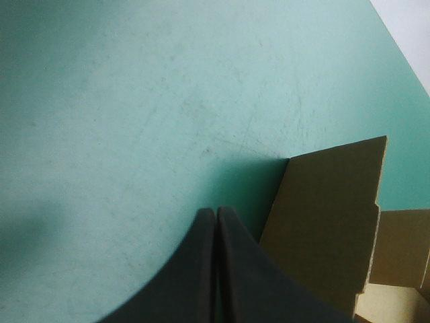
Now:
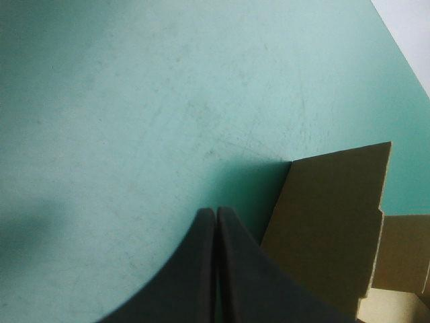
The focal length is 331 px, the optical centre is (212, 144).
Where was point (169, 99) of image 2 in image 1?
[164, 98]
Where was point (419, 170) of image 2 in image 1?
[418, 164]
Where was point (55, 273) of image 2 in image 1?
[52, 274]
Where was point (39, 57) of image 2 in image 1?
[32, 58]
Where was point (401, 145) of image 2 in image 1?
[399, 139]
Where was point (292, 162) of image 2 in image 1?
[290, 159]
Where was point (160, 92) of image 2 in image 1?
[155, 91]
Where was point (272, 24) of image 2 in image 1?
[267, 21]
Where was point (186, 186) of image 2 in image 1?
[183, 184]
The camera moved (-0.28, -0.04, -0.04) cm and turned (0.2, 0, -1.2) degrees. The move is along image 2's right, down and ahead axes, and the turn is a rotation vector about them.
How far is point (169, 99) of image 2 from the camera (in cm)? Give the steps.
Match in image 1: (164, 98)
Lens distortion: small
Corrected for the turn = (164, 98) rotated by (-0.2, 0, 1.2) degrees = (165, 98)
Parallax in x = 165 - 169 = -4 px, too small to triangulate
Depth ≈ 26.3 cm
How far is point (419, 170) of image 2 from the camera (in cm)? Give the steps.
Match in image 1: (418, 164)
Lens distortion: small
Corrected for the turn = (418, 164) rotated by (-0.2, 0, 1.2) degrees = (418, 169)
Parallax in x = 418 - 419 = -1 px, too small to triangulate
Depth ≈ 57.4 cm
